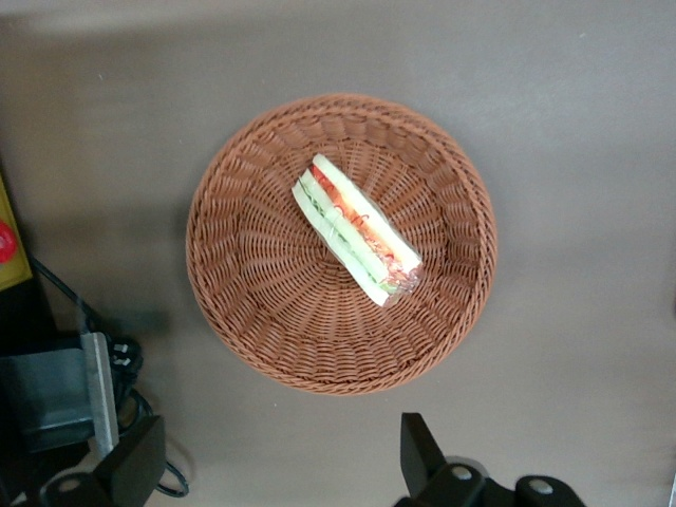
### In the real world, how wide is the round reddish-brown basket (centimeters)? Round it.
29 centimetres

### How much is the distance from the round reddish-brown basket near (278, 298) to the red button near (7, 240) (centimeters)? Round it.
26 centimetres

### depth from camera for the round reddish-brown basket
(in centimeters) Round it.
44 centimetres

